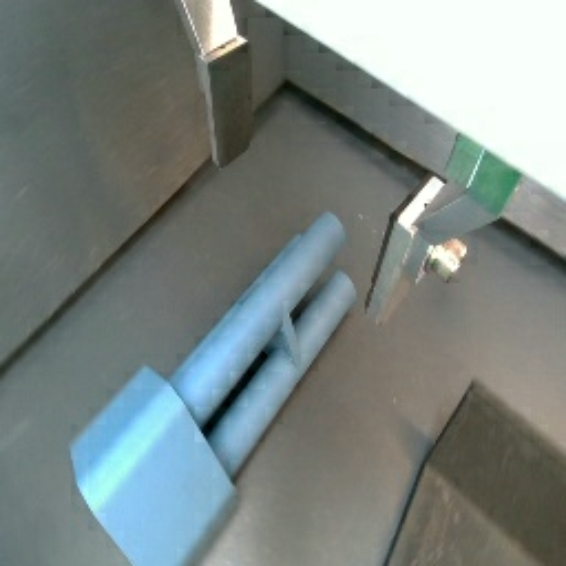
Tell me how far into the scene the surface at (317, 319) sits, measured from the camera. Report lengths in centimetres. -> About 19.5 cm
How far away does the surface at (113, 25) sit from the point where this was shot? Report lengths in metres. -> About 0.218 m
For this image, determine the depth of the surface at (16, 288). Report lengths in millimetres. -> About 195 mm
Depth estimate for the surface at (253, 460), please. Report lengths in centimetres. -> About 18.3 cm
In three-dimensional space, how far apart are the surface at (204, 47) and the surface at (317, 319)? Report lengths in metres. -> About 0.116 m
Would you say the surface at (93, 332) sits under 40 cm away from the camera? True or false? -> True
